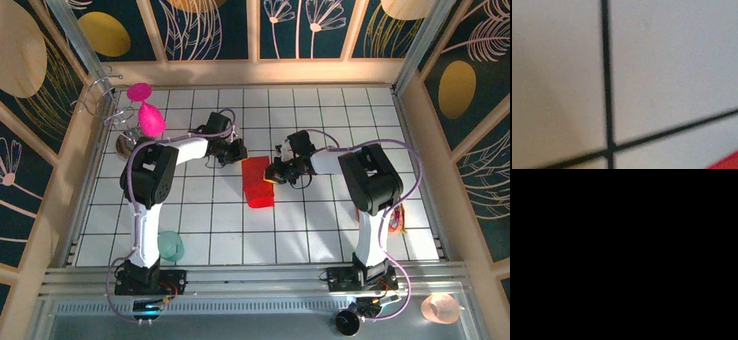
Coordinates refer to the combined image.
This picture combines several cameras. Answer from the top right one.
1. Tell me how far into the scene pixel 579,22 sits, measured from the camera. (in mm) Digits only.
81
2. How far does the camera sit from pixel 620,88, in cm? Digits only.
9.4
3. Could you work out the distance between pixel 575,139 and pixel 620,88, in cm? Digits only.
2.4
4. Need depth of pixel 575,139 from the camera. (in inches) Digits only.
3.3
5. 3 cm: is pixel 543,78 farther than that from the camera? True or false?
True
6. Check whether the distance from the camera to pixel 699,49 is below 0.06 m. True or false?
False
